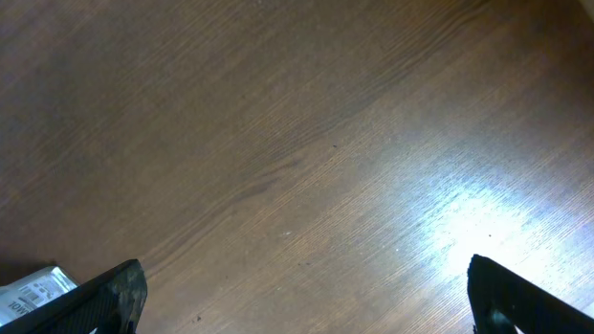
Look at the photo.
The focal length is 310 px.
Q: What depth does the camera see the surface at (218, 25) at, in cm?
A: Around 35.2 cm.
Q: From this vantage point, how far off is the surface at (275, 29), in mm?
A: Around 354 mm.
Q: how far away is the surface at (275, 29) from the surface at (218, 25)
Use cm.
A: Around 6.6 cm.
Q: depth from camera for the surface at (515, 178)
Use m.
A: Around 0.381 m.
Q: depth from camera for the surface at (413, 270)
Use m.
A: Around 0.388 m.
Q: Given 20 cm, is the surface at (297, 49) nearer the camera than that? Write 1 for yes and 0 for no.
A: 0
